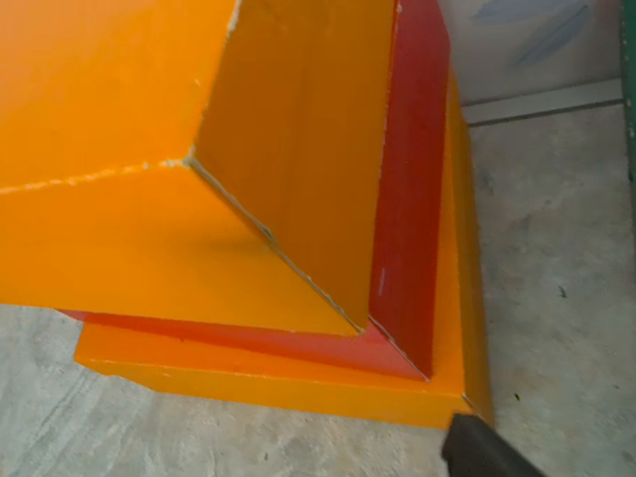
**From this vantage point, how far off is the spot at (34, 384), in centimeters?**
61.2 centimeters

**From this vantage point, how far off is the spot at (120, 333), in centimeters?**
42.3 centimeters

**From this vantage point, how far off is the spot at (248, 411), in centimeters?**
47.2 centimeters

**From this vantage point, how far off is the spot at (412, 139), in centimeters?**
27.7 centimeters

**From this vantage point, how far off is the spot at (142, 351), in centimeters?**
40.3 centimeters

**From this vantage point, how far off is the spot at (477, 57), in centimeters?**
47.5 centimeters

